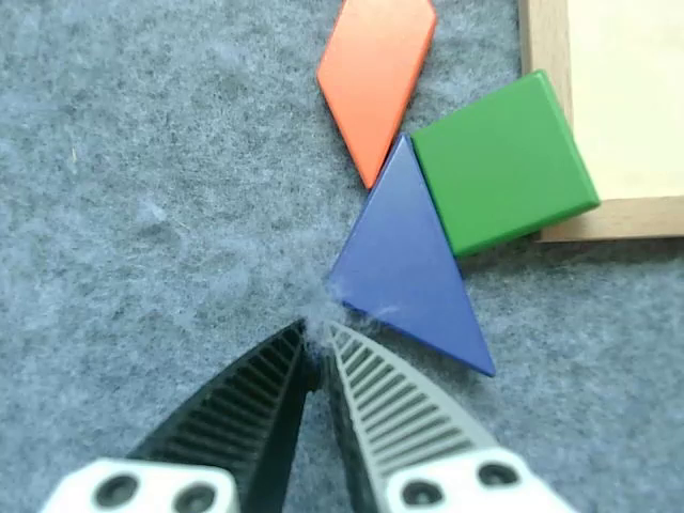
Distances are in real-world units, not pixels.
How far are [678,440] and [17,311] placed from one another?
18.3cm

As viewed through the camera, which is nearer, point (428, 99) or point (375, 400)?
point (375, 400)

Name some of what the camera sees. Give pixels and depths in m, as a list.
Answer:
- violet-blue triangle [413,267]: 0.120 m
- green square [502,160]: 0.114 m
- orange parallelogram [375,75]: 0.126 m

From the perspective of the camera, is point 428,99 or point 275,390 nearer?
point 275,390

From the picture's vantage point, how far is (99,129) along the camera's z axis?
0.459 feet

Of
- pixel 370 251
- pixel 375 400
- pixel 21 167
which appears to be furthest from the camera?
pixel 21 167

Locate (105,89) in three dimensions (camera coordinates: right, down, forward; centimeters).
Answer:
(-6.8, -4.9, 14.0)

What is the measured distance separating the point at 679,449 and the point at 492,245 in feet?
0.237

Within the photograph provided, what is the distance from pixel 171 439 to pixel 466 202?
0.082 m

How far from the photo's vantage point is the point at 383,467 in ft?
0.255

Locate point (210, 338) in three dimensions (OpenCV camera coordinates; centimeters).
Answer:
(-3.7, 2.3, 13.5)

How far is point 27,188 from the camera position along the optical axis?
14.2 centimetres

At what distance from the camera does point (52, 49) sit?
0.143m

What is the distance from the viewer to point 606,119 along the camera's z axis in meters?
0.127

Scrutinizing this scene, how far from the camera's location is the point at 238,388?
0.326ft

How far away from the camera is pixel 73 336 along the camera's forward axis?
13.7cm

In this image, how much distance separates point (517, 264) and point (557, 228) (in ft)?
0.047

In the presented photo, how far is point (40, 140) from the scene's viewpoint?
0.467ft
